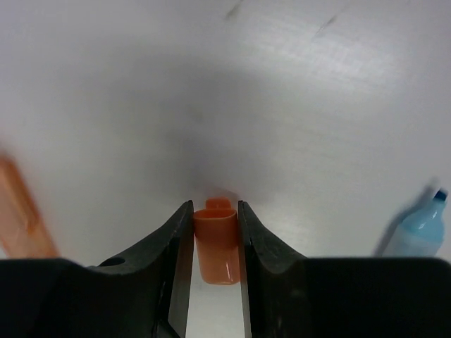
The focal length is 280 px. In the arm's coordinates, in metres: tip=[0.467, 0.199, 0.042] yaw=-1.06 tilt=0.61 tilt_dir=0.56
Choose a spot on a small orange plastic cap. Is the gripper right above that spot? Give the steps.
Small orange plastic cap: at (216, 246)
Going straight down, the gripper lands at: (217, 207)
Offset right in the picture ≈ 0.000 m
Offset up in the picture ≈ -0.014 m
Picture right, in the arm's axes = (cos(yaw), sin(yaw)) = (cos(-1.06), sin(-1.06)) = (0.489, -0.872)
Picture up, in the arm's axes = (-sin(yaw), cos(yaw)) = (0.872, 0.489)
Move = offset right * picture right + offset up * picture up = 0.000 * (0.489, -0.872) + (-0.014) * (0.872, 0.489) = (-0.012, -0.007) m
Goal = tip + move = (0.467, 0.199) + (-0.012, -0.007) = (0.455, 0.192) m
Length of the move = sqrt((-0.012)^2 + (-0.007)^2) = 0.014 m
Lined up (within 0.02 m)? 0.014 < 0.02, so yes
